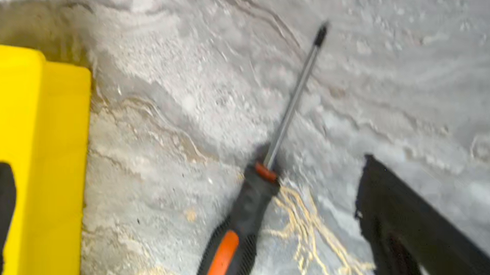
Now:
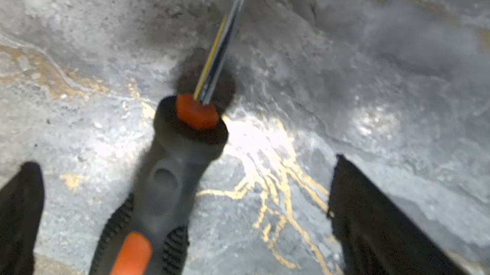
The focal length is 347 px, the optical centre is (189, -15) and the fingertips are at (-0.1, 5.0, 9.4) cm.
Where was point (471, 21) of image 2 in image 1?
[400, 143]
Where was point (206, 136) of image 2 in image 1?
[271, 181]
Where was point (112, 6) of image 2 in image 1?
[225, 115]
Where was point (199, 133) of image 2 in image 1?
[267, 179]
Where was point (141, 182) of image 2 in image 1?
[234, 208]
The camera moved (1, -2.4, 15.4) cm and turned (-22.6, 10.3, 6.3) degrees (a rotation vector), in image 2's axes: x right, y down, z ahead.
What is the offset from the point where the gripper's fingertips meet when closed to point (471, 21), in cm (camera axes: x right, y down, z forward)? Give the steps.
Same point in image 1: (400, 143)
Lens distortion: small
Without the rotation = (400, 143) rotated by (22.6, -10.3, -6.3) degrees = (316, -27)
Parallax in x = 316 - 471 = -155 px
Pixels from centre = 316 - 189 = 127 px
Depth = (focal length * move right - pixels from centre * move ahead) / parallax = (347 * 1 - 127 * 15.4) / (-155) = (347 - 1955.8) / (-155) = -1608.8 / (-155) = 10.4 cm
Right of the camera = (x - centre x) * depth / focal length = (471 - 189) * 10.4 / 347 = 8.5 cm
Down from the camera = (y - centre y) * depth / focal length = (21 - (-15)) * 10.4 / 347 = 1.1 cm
From the fingertips = (right, down, depth) - fingertips = (8.5, 1.1, 10.4) - (-0.1, 5.0, 9.4) = (8.6, -3.9, 1.0) cm
If I closed now, would that point be between the fingertips? no
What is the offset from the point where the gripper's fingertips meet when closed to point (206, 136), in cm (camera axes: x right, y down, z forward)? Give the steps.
Same point in image 1: (271, 181)
Lens distortion: small, but non-square pixels can throw off triangulation
Estimated depth ≈ 10.7 cm
Right of the camera ≈ 0.5 cm
Down from the camera ≈ 4.4 cm
From the fingertips = (right, down, depth) - fingertips = (0.5, 4.4, 10.7) - (-0.1, 5.0, 9.4) = (0.6, -0.6, 1.3) cm
If I closed now, would that point be between the fingertips? maybe
